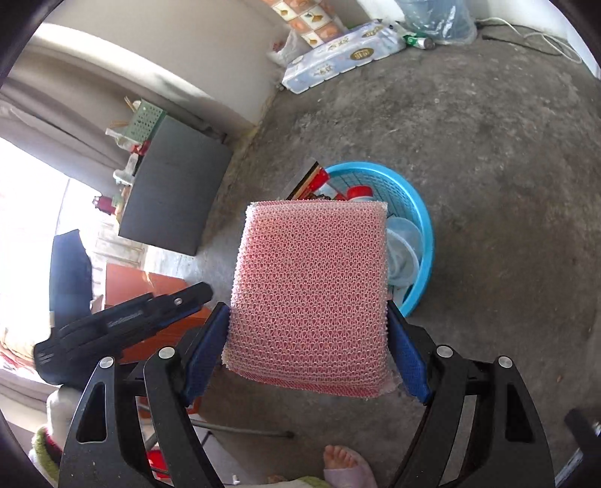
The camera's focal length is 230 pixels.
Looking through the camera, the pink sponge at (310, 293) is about 103 millimeters away.
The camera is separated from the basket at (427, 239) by 245 millimeters.
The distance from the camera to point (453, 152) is 430 millimeters.
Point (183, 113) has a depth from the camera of 917 millimeters.
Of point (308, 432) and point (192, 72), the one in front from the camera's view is point (308, 432).
